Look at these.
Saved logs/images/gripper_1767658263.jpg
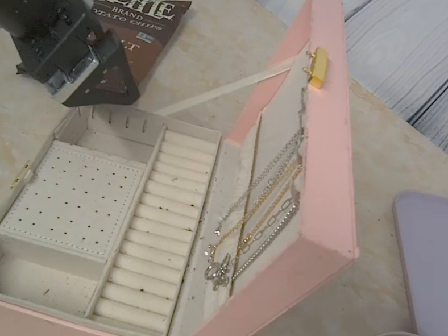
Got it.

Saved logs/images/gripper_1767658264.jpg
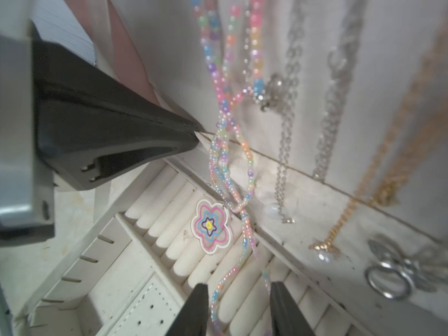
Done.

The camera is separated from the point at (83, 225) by 284 mm.
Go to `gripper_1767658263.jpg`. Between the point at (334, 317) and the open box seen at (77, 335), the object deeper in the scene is the point at (334, 317).
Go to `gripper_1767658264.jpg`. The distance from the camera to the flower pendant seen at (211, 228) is 141 mm.
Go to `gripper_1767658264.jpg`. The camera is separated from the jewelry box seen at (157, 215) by 168 mm.
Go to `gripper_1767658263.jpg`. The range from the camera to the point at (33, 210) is 321 mm.
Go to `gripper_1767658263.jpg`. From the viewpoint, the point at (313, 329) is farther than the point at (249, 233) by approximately 130 mm.
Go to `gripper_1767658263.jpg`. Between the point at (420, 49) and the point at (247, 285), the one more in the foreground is the point at (247, 285).
